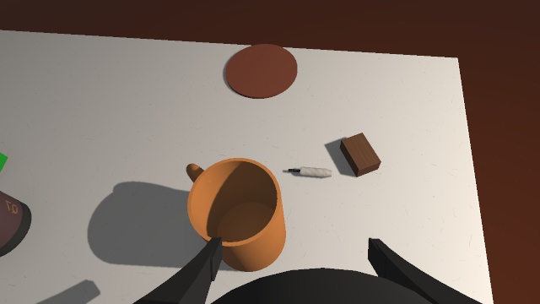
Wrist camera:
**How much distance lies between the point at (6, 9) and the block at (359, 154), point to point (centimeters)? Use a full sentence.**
The Euclidean distance from the point at (6, 9) to the block at (359, 154) measures 280.0 centimeters.

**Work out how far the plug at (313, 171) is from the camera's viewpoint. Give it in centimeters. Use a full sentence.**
From the lens, the plug at (313, 171) is about 37.1 centimeters away.

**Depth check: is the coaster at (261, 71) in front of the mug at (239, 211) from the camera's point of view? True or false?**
False.

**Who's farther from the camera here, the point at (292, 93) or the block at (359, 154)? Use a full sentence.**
Comparing how far the point at (292, 93) and the block at (359, 154) are from the camera, the farther is the point at (292, 93).

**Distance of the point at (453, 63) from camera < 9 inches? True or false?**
False.

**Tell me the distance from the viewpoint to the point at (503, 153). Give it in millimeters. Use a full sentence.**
In camera coordinates, the point at (503, 153) has a depth of 1361 millimeters.

